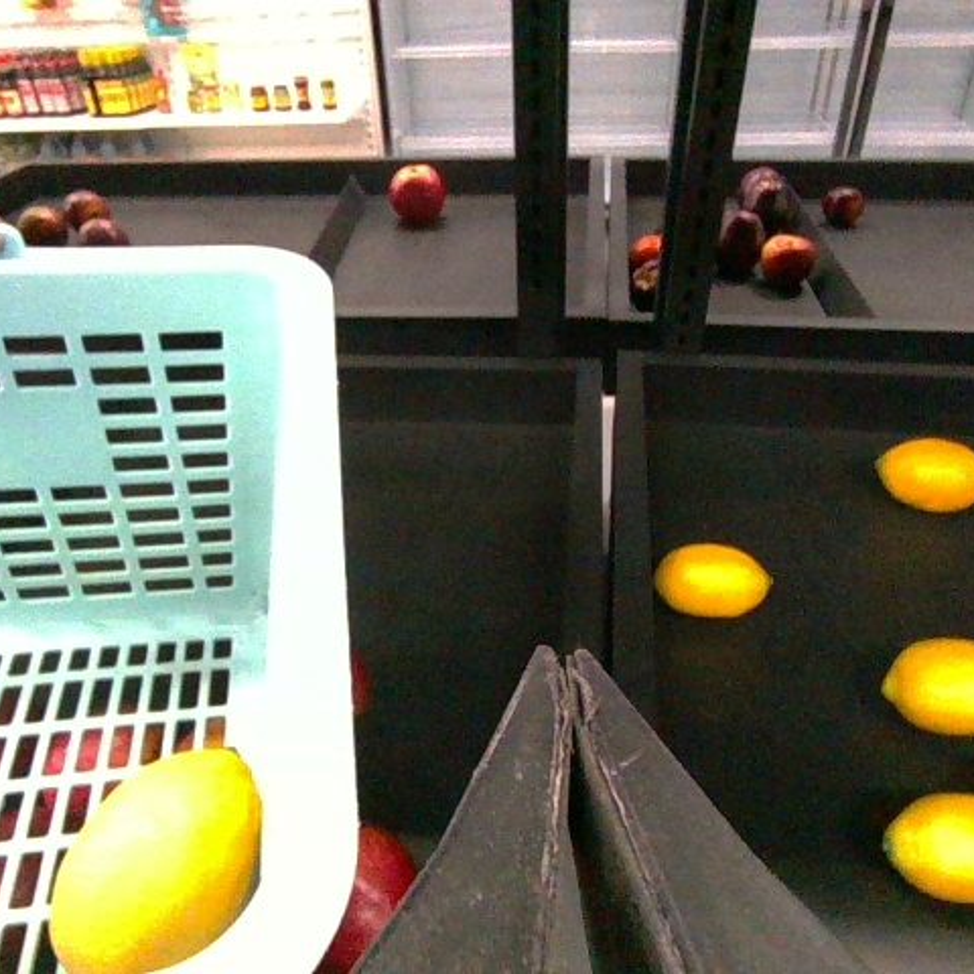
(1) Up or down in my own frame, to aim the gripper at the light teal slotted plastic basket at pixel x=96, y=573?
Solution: down
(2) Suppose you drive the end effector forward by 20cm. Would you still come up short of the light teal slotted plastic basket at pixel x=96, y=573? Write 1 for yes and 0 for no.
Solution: 1
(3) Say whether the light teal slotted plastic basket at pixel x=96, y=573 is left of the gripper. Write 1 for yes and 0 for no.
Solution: 1
